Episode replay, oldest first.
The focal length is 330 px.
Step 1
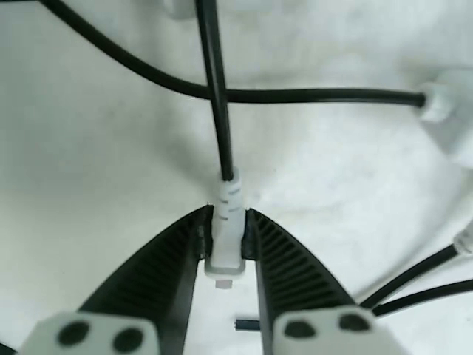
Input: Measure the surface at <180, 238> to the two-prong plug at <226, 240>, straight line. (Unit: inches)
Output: 0.7 inches
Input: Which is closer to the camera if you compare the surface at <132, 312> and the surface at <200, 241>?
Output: the surface at <132, 312>
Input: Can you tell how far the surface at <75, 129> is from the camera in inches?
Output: 4.7 inches
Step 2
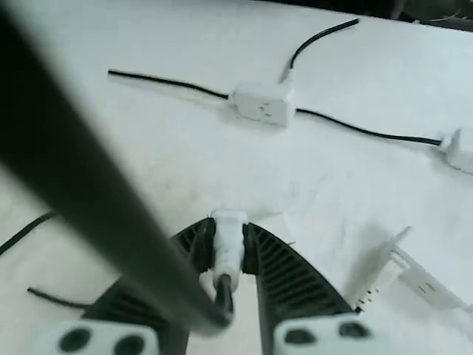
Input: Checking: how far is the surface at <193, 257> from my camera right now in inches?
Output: 4.1 inches
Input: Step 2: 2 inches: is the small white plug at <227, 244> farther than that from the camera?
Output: yep
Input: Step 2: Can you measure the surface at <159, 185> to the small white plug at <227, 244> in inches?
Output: 6.3 inches
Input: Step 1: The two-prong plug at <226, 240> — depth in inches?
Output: 4.6 inches
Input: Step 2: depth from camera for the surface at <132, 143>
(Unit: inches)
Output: 11.4 inches
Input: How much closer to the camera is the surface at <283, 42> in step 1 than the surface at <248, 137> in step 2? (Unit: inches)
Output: 7.1 inches
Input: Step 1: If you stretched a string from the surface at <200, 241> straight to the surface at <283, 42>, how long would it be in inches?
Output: 2.7 inches
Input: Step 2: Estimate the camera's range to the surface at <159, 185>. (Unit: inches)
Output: 10.4 inches
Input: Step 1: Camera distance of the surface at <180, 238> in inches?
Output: 4.2 inches
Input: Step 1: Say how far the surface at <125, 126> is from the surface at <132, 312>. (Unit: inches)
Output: 2.5 inches
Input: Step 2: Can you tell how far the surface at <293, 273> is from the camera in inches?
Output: 3.8 inches
